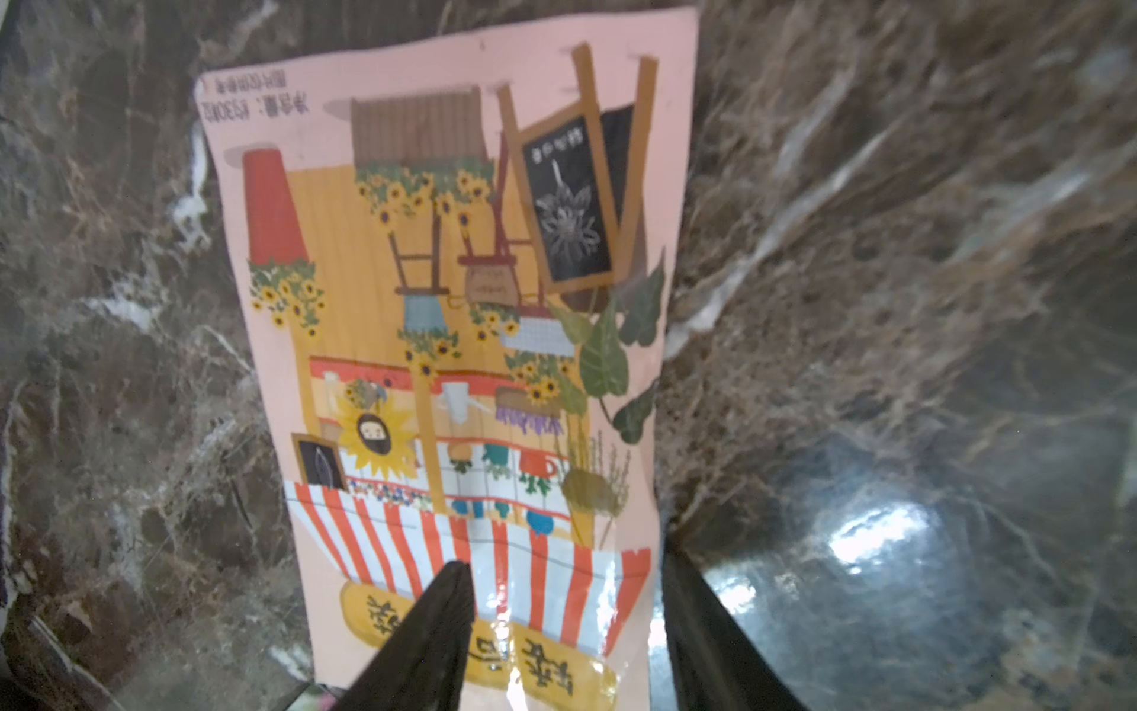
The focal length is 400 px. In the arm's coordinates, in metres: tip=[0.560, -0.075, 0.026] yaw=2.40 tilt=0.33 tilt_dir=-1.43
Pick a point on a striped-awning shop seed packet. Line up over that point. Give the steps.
Striped-awning shop seed packet: pixel (452, 181)
Spot straight below the gripper: (571, 570)
Offset right in the picture ≈ -0.028 m
Offset up in the picture ≈ 0.085 m
Picture right, in the arm's axes = (cos(yaw), sin(yaw)) = (cos(2.40), sin(2.40)) = (-0.737, 0.675)
Picture up, in the arm's axes = (-sin(yaw), cos(yaw)) = (-0.675, -0.737)
Move = offset right × picture right + offset up × picture up = -0.028 × (-0.737, 0.675) + 0.085 × (-0.675, -0.737) = (-0.037, -0.082) m
Target = tip + move = (0.560, -0.075) + (-0.037, -0.082) = (0.523, -0.157) m
Distance to move = √((-0.037)² + (-0.082)²) = 0.090 m
Lined up to begin with (within 0.02 m)? 0.090 ≥ 0.02, so no
